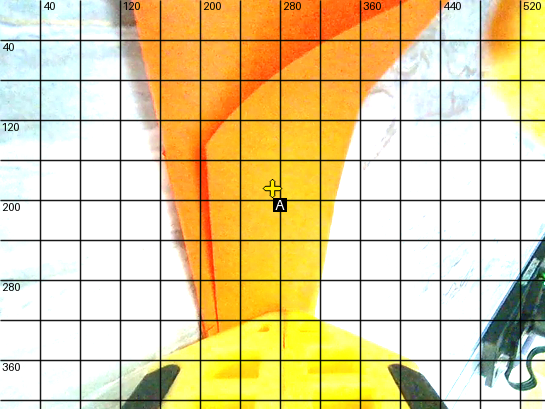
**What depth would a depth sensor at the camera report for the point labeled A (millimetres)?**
77

